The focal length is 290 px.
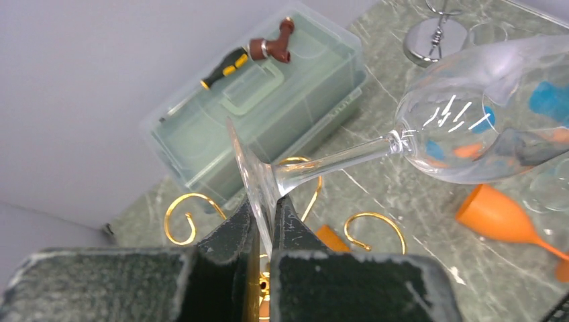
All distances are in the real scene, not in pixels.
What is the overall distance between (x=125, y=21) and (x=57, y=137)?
9.52 inches

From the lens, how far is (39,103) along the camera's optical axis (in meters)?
0.457

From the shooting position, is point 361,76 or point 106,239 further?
point 106,239

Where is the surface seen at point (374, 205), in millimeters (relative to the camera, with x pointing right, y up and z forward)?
(185, -87, 589)

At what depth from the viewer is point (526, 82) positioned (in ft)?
0.392

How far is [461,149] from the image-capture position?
128 mm

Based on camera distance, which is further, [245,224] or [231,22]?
[231,22]

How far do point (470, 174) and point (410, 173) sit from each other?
0.497 m

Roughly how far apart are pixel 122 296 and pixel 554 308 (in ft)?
2.177

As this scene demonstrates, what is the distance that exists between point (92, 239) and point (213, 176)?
0.413 m

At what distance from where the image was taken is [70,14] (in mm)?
408

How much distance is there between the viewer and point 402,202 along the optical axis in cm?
58.0

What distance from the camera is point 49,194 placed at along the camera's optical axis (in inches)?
22.76

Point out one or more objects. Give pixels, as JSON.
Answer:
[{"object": "clear wine glass", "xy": [470, 127]}]

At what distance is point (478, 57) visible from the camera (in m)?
0.135

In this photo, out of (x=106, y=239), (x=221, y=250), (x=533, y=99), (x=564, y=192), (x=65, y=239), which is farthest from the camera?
(x=106, y=239)

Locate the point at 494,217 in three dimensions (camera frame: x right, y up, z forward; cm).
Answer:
(34.6, -8.9, 47.2)

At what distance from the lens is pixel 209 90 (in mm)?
523
